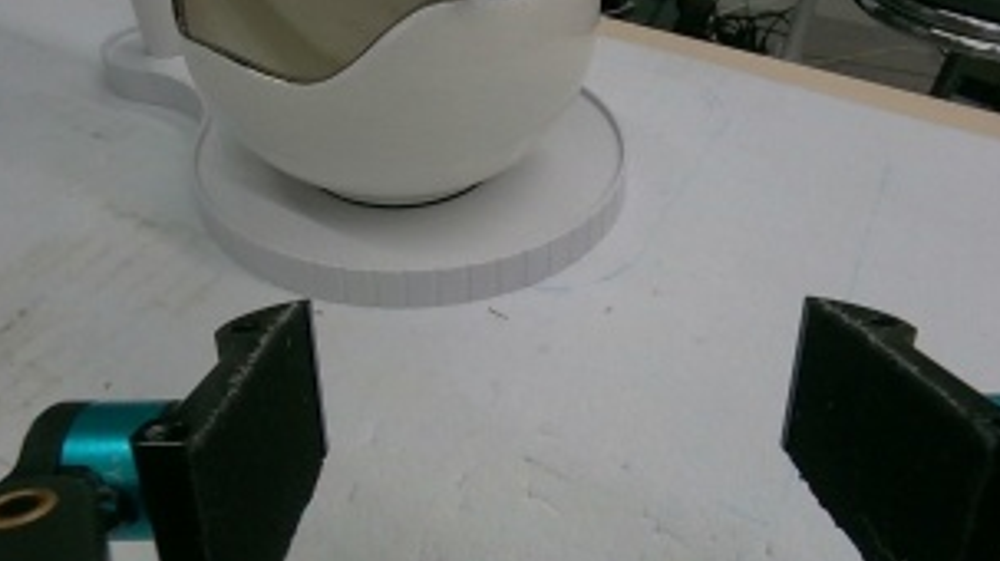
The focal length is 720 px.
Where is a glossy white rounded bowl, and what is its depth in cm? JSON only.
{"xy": [397, 130], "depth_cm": 20.2}
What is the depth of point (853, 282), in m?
0.251
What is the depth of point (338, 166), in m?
0.216
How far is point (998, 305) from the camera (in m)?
0.245
